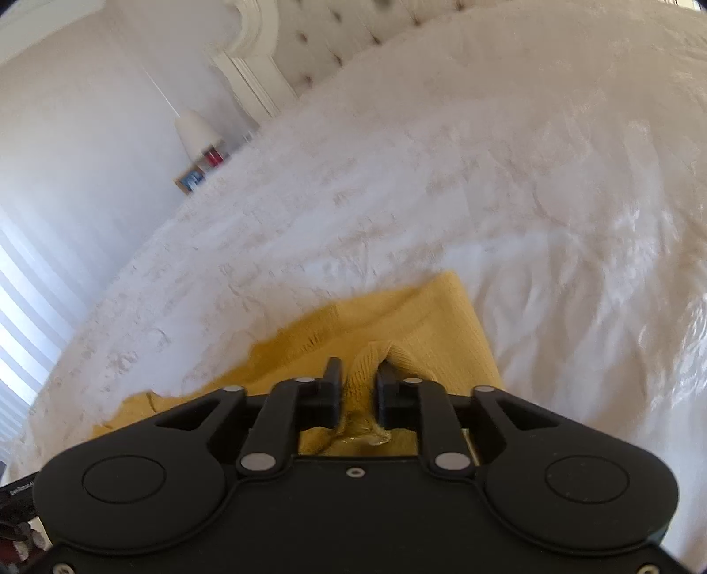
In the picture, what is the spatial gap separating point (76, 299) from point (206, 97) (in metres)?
1.17

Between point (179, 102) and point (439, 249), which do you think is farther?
point (179, 102)

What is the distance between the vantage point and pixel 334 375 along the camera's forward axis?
10.9 centimetres

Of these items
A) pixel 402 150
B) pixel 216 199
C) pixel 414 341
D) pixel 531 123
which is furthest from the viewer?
pixel 216 199

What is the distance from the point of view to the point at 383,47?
747 mm

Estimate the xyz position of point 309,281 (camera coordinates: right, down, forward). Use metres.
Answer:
(-0.041, -0.009, 0.276)

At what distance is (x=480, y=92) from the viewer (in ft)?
1.29

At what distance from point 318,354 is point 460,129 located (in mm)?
304

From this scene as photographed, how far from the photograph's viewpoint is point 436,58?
0.56 metres

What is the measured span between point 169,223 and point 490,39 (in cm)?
93.5

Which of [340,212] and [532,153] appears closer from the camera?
[532,153]

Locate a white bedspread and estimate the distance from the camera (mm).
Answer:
[507,186], 229 mm

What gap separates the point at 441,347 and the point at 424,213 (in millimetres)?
138

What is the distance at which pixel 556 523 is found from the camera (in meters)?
0.04

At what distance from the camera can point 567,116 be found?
9.63 inches

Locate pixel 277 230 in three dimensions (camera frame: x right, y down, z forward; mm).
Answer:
(-99, -76, 396)

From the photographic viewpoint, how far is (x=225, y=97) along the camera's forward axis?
1306 mm

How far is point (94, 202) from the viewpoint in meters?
1.15
